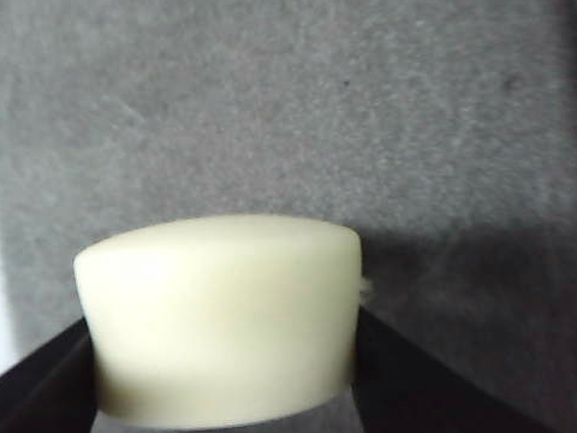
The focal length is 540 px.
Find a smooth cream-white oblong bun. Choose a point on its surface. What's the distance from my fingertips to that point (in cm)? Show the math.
Where the fingertips would meet: at (229, 325), depth ≈ 12.3 cm
Smooth cream-white oblong bun: at (221, 318), depth ≈ 9.2 cm
Forward = object depth − fingertip depth = 9.2 − 12.3 = -3.1 cm
Right of the fingertips ≈ -0.1 cm
Down from the fingertips ≈ -0.9 cm
Straight-line distance = √(forward² + right² + down²) = √((-3.1)² + (-0.1)² + (-0.9)²) = 3.2 cm
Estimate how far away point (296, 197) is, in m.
0.144
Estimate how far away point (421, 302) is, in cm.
14.3
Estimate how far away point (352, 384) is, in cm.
11.1
